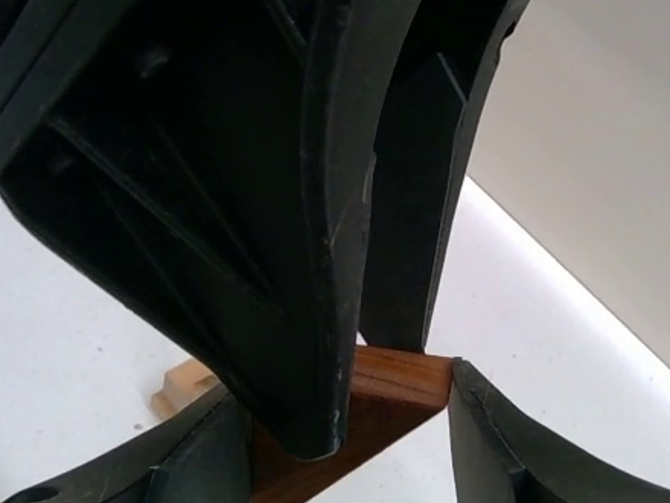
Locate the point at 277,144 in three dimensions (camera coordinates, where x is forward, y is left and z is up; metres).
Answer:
(0.094, 0.009, 0.016)

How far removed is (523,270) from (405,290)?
54.2 centimetres

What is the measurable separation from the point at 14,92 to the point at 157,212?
2.7cm

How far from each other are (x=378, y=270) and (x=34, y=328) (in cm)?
39.2

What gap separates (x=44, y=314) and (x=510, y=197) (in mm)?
496

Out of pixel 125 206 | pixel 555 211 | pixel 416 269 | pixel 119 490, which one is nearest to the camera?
pixel 119 490

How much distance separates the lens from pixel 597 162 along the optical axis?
1.984 feet

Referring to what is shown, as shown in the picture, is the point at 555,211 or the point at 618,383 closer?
the point at 618,383

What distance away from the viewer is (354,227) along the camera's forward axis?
0.326ft

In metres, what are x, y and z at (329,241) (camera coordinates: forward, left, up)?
(0.096, 0.001, 0.001)

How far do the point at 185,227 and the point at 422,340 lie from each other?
7.0cm

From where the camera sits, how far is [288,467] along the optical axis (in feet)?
0.446

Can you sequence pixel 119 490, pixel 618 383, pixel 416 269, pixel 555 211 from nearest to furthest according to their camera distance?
pixel 119 490
pixel 416 269
pixel 618 383
pixel 555 211

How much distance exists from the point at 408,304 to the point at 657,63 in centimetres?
50.5

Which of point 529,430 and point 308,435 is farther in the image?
point 308,435

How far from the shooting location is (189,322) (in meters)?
0.118

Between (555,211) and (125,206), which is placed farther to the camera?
(555,211)

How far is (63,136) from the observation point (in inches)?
4.04

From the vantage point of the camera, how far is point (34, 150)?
10.2 centimetres

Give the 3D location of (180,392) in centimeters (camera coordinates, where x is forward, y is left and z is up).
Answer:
(40.8, 10.4, -9.5)

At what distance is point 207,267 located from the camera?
0.113 metres

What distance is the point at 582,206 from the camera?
24.96 inches

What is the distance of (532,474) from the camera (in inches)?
2.99
